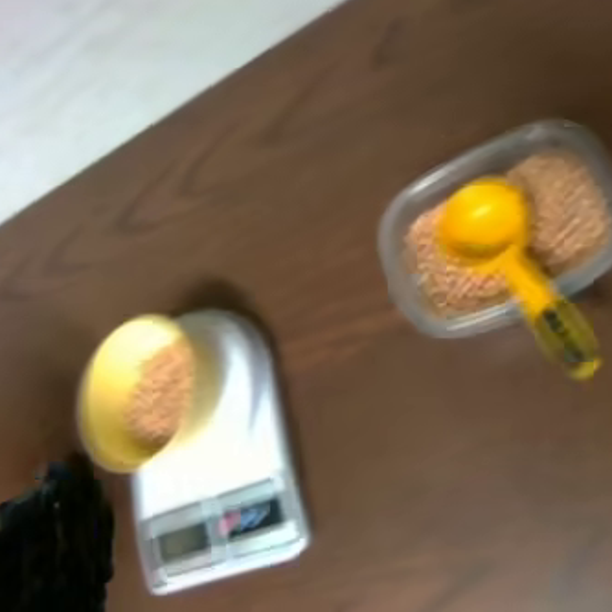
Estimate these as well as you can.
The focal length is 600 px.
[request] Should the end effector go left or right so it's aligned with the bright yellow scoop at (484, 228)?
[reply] right
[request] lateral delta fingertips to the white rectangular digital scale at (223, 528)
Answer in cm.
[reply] 13.1 centimetres left
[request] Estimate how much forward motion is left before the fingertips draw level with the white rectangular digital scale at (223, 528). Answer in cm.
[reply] 28.3 centimetres
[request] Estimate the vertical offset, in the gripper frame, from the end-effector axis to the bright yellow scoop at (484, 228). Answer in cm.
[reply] 7.3 centimetres down
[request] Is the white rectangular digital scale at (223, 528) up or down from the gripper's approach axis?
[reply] down
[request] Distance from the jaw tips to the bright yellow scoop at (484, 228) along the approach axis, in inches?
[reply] 13.0 inches
